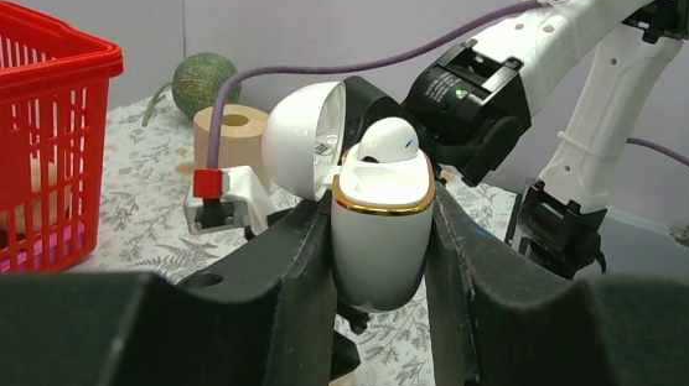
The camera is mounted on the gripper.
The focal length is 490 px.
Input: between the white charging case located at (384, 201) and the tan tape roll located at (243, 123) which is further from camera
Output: tan tape roll
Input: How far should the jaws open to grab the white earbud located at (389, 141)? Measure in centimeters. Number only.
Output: 1.5
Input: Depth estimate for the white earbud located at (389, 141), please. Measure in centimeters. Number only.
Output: 12.6
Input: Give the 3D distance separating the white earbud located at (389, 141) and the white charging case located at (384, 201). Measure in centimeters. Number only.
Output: 2.1
